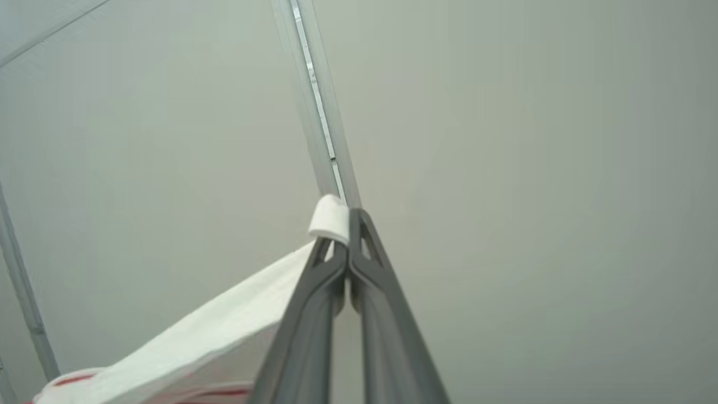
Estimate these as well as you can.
Tell me if pixel [510, 290] is nearer to the camera than 390 mm. Reply YES or NO. -> NO
Roughly how far is the wall at [539, 154] from pixel [662, 185] in the actual scene? In millimetres, please. Number only. -> 193
Say the depth of pixel [662, 185]. In millimetres, please. Number only. -> 536
What distance separates the wall at [539, 154] from the camera? In millimetres, please. Number only. -> 564
Estimate the distance from the camera to pixel [419, 80]. In millimetres, please. Number only. -> 578
Of the two, pixel [543, 2] and pixel [212, 192], which one is farther back? -> pixel [212, 192]
Could you estimate how far pixel [311, 144] is from the camera? In millimetres, please. Number only. -> 621
How far away from the viewer does pixel [419, 186] sit? In millimetres, please. Number only. -> 609
